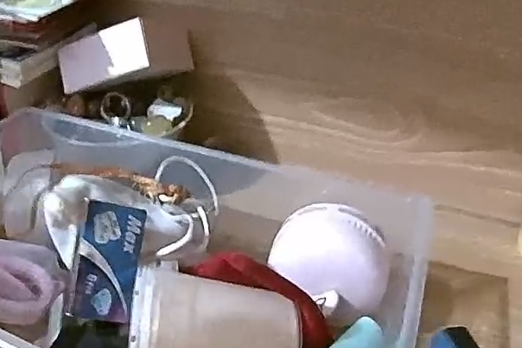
From the camera's view, to reach the paper cup, which way must the small blue packet travel horizontally?
Answer:
right
Direction in the image for moving the small blue packet to the paper cup? Answer up or down.
Answer:
down
